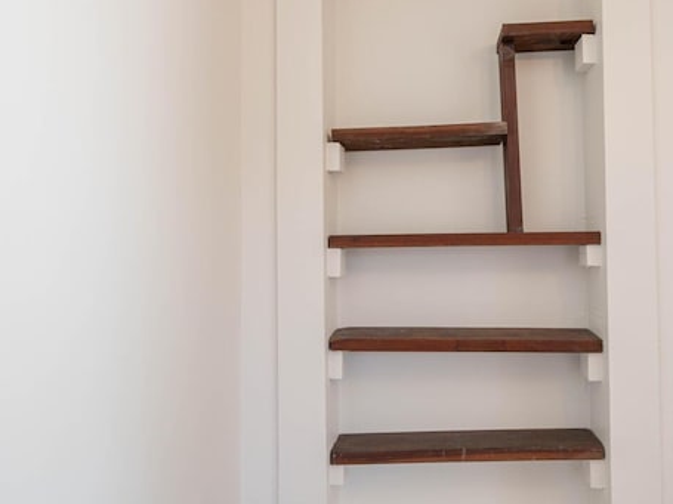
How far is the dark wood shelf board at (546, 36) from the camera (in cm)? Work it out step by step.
Opposite edges: (497, 38), (595, 33)
Real size ~ 29.1 cm
Size in pixels = sqrt((595 - 497)**2 + (38 - 33)**2) = 98 px
Focal length ~ 620 px
Distance = focal length * real size / size in pixels = 620 * 29.1 / 98 = 184.1 cm
